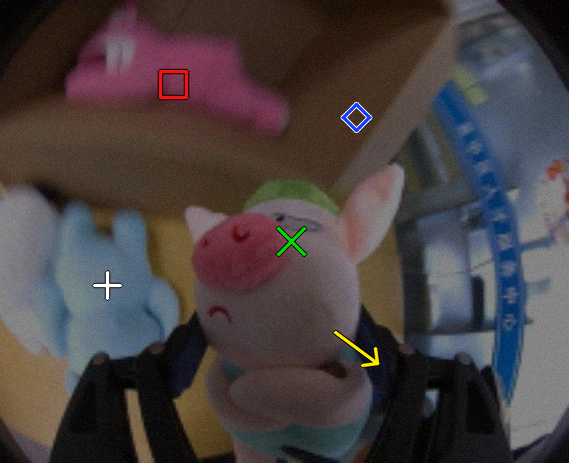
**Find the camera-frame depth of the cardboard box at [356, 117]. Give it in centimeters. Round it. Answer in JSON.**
{"answer_cm": 22}

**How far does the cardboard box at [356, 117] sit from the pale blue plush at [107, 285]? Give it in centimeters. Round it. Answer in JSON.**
{"answer_cm": 35}

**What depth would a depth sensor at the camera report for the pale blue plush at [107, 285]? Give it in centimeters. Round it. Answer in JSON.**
{"answer_cm": 18}

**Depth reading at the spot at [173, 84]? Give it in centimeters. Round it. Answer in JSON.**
{"answer_cm": 23}

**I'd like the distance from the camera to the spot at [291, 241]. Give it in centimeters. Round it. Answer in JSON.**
{"answer_cm": 9}

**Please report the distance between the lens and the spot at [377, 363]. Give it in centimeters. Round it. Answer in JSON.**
{"answer_cm": 7}

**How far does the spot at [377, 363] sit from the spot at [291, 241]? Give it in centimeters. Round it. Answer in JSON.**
{"answer_cm": 6}

